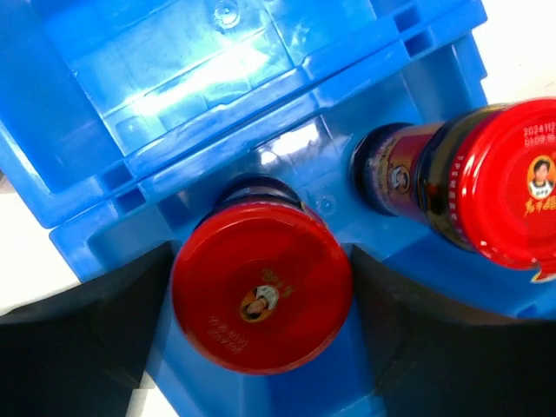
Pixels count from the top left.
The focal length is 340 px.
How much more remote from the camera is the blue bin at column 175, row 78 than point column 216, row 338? about 116 mm
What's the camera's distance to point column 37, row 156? about 138 mm
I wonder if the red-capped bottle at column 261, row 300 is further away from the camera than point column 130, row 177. no
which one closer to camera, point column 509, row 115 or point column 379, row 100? point column 509, row 115
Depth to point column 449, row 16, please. about 139 mm
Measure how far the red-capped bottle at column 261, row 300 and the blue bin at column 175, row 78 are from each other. about 180 mm
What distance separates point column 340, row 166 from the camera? about 255 mm
